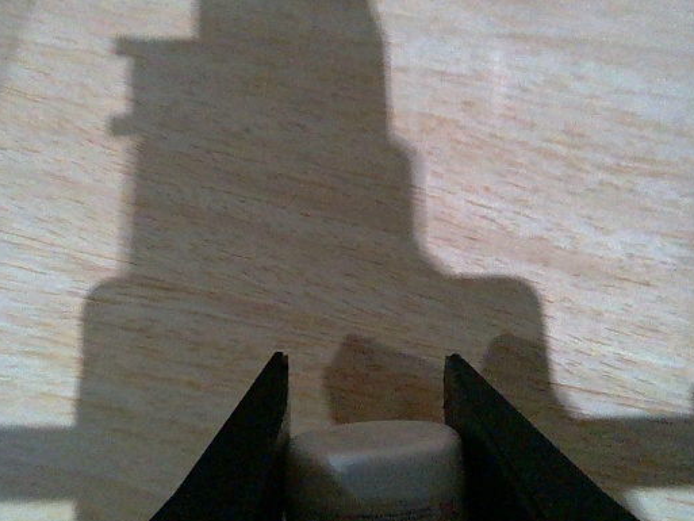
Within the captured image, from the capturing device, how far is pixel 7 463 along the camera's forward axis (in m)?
0.107

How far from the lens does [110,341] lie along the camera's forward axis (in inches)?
4.46

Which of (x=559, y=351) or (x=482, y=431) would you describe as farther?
(x=559, y=351)

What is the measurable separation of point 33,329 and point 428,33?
0.115 m

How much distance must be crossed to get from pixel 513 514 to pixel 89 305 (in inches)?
3.61

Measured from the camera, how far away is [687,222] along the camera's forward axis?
12.9cm

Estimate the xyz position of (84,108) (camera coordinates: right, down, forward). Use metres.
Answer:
(-0.062, -0.036, 0.123)

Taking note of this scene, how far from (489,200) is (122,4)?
0.332ft

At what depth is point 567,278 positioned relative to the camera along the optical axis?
12.4 centimetres

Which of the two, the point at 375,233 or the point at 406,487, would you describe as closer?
the point at 406,487

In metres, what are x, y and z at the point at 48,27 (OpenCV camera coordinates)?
(-0.073, -0.057, 0.127)

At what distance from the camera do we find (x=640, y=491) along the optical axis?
11.6 centimetres

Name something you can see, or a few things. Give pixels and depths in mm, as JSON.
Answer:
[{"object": "drawer floor", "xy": [537, 127], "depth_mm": 131}, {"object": "medicine bottle", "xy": [375, 494], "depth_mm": 76}]

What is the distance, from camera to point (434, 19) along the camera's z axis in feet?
0.442

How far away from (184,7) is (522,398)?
0.122 metres

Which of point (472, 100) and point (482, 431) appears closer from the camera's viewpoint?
point (482, 431)

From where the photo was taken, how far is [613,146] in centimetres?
13.2

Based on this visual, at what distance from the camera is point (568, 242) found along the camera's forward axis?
0.413ft
